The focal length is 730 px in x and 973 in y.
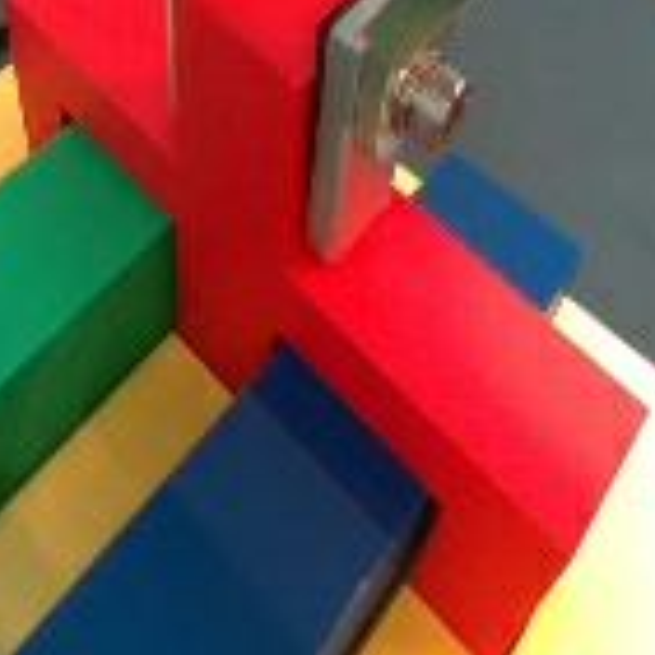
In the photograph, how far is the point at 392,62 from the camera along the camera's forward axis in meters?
0.109

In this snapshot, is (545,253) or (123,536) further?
(545,253)

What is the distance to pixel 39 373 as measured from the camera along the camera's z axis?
14.9 cm

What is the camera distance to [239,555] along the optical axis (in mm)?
129

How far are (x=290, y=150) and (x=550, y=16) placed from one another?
28.1cm

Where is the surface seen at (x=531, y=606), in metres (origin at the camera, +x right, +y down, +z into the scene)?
(0.036, 0.037, 0.137)

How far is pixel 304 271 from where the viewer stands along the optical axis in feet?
0.466

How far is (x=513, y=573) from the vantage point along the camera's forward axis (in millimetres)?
136

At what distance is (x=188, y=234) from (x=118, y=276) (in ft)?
0.056

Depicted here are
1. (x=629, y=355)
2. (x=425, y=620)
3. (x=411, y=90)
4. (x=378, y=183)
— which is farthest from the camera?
(x=629, y=355)

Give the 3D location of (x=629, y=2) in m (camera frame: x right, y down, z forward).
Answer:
(0.148, -0.121, 0.377)

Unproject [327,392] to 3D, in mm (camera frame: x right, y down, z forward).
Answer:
(0, 10, 147)

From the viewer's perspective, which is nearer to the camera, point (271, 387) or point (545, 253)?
point (271, 387)

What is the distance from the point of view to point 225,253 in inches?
6.08

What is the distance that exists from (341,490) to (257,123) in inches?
2.07

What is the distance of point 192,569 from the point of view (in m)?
0.126

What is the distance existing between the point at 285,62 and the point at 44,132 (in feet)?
0.319

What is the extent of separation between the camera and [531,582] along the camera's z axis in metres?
0.134

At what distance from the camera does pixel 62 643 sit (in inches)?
4.62

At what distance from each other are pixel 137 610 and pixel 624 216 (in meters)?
0.245

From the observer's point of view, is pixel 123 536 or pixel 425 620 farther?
pixel 425 620

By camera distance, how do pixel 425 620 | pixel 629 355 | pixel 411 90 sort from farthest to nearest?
pixel 629 355 > pixel 425 620 > pixel 411 90
